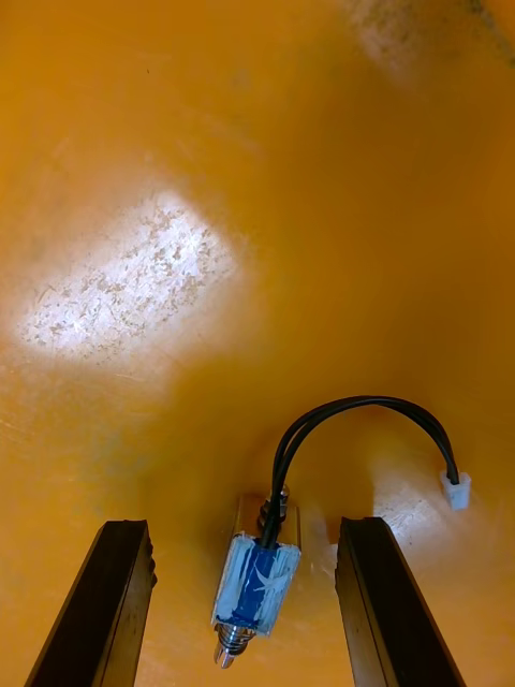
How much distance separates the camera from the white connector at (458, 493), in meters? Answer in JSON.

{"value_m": 0.097}

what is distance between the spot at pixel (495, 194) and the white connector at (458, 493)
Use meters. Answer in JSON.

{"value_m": 0.066}

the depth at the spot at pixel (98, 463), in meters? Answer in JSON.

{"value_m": 0.107}

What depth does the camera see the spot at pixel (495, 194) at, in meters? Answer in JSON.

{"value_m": 0.084}

